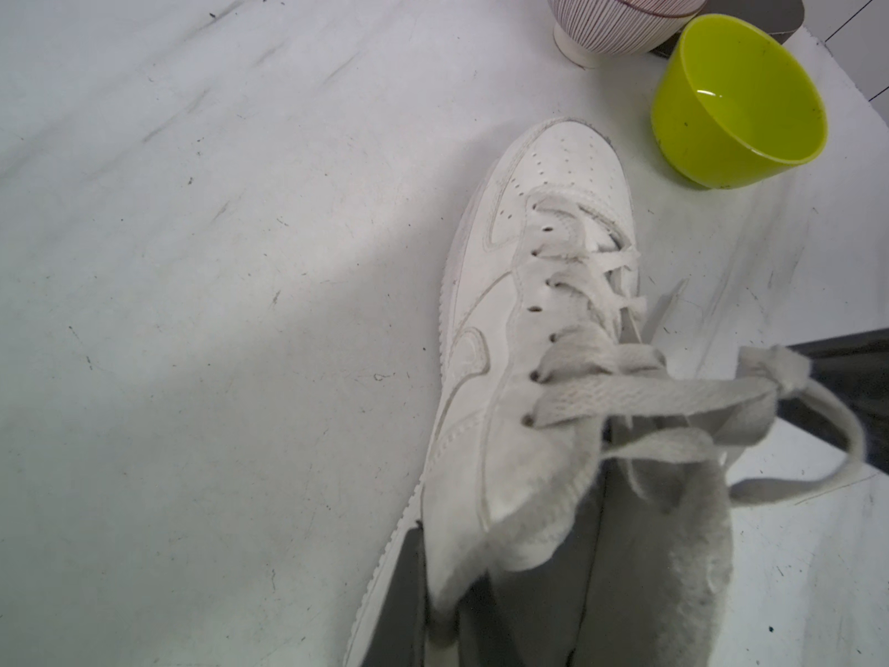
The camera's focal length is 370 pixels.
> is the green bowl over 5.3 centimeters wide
Yep
